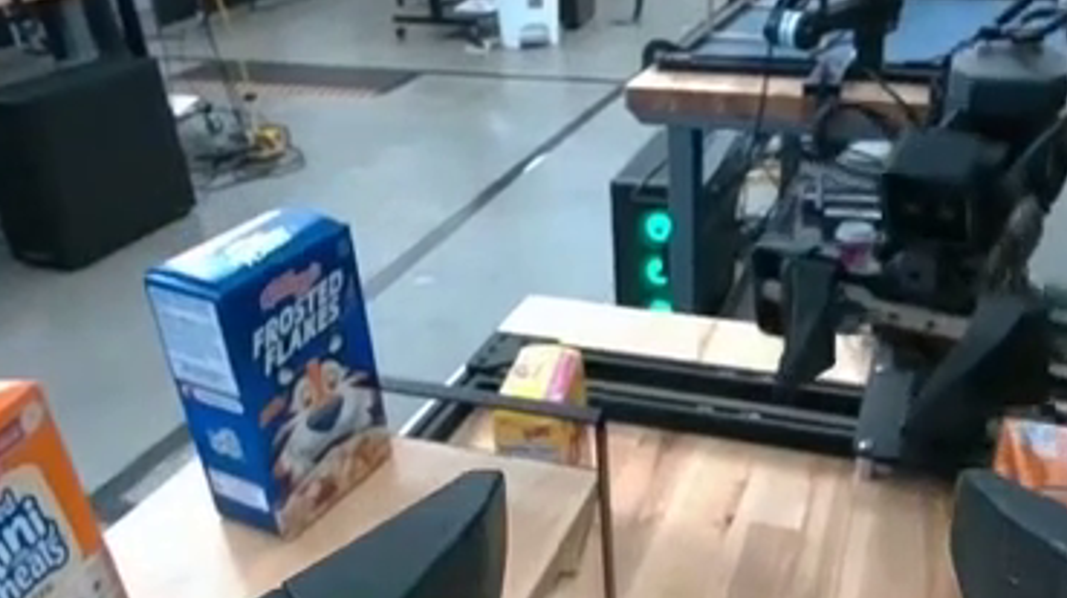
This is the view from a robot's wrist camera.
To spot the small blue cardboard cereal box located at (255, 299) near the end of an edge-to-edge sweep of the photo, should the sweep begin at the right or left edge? Right.
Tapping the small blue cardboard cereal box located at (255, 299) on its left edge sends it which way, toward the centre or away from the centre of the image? Toward the centre.
